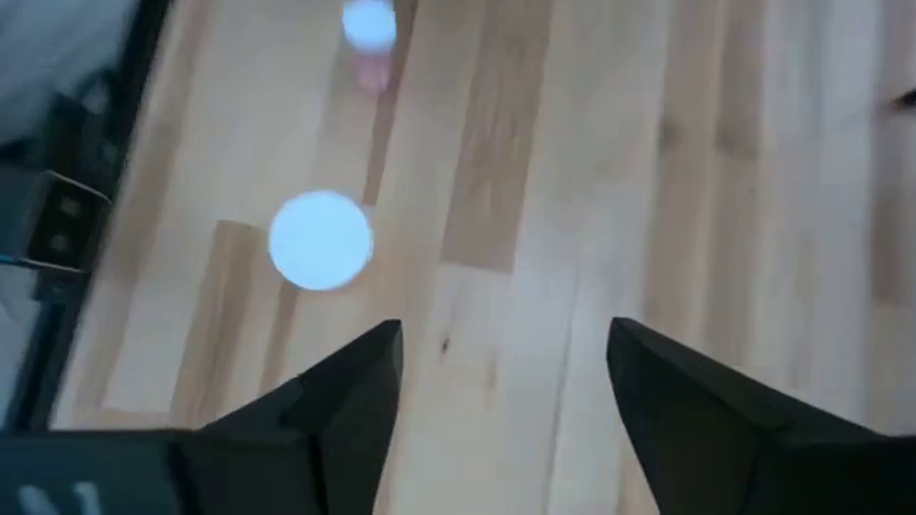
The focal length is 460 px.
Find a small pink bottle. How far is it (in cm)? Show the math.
Position in the image: (369, 26)
Edges: (351, 47), (394, 47)
Size in pixels = 394 - 351 = 43 px
Physical size: about 2.2 cm
Depth = focal length * physical size / size in pixels = 460 * 2.2 / 43 = 23.5 cm
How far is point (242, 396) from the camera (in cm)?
25.7
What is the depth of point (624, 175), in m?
0.311
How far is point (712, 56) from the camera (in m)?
0.335
